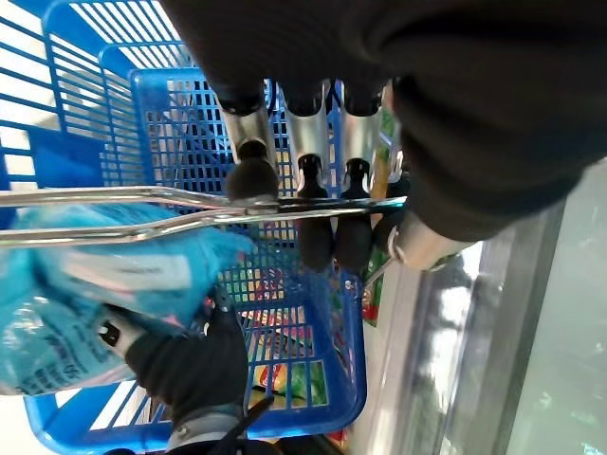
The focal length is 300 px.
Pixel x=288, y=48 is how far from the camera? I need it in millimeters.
Approx. 66 millimeters
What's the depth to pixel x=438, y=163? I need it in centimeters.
Approx. 6.7 centimeters
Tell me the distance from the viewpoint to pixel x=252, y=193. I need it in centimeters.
Approx. 11.8 centimeters
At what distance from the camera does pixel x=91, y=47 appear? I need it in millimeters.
Approx. 329 millimeters
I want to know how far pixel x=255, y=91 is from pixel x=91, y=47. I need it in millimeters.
Approx. 364 millimeters
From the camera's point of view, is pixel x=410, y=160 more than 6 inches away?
Nope
